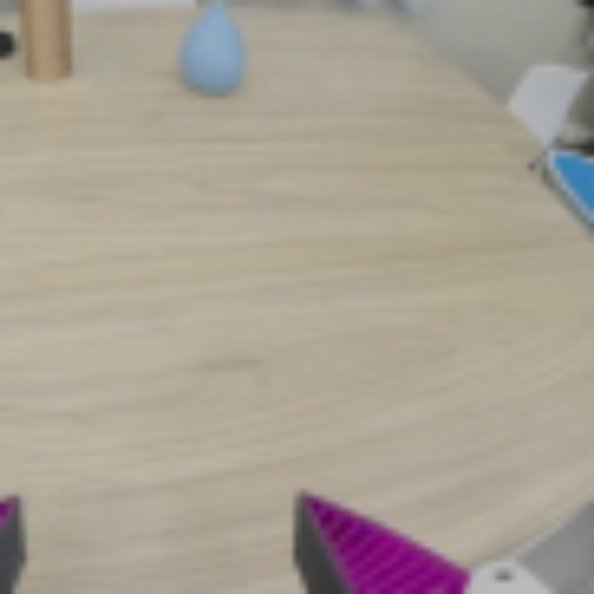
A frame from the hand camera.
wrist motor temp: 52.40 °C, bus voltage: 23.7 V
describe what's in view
A blurry wrist-camera view of a light wood-grain table with a teardrop-shaped blue object and a tan cylinder at the far side, a blue item at the right edge, and gripper fingers at the bottom.

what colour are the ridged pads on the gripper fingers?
magenta / purple

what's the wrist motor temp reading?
52.40 °C

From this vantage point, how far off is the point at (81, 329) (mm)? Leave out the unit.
403

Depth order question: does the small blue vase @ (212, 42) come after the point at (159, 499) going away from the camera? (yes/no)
yes

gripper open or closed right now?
The gripper is open, with a clear gap between the fingers.

